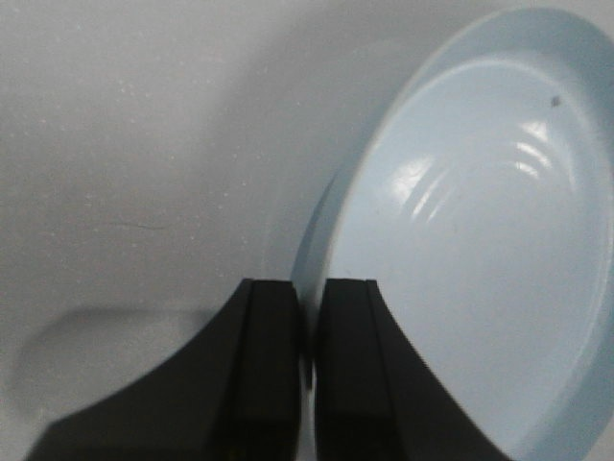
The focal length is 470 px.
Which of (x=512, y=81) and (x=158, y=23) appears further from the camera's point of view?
(x=512, y=81)

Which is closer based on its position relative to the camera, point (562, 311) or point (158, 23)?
point (158, 23)

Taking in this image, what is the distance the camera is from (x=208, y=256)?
0.433ft

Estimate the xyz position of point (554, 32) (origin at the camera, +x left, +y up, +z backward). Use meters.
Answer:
(-0.086, 0.061, -0.164)

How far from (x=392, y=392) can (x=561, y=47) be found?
0.488 ft

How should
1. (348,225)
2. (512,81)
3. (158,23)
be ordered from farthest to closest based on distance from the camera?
1. (512,81)
2. (348,225)
3. (158,23)

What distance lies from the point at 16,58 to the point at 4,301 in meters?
0.056

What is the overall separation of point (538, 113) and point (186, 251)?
140 millimetres

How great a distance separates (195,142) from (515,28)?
11.4 centimetres

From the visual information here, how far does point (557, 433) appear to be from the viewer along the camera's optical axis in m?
0.203

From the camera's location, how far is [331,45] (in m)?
0.140

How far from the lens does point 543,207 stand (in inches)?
7.41

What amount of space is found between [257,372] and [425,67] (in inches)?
4.51

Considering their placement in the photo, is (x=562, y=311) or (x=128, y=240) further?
(x=562, y=311)

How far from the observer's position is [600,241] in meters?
0.208

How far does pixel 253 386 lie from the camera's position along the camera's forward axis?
0.254 ft

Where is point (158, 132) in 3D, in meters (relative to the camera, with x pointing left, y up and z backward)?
(0.038, 0.020, -0.122)

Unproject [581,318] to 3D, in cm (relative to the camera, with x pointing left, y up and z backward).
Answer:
(-12.1, -4.8, -21.0)

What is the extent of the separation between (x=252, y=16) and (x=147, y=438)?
106 millimetres

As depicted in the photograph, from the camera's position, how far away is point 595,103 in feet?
0.610

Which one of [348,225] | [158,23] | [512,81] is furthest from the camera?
[512,81]

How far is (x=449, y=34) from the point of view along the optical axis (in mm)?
158

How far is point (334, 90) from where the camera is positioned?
0.469ft
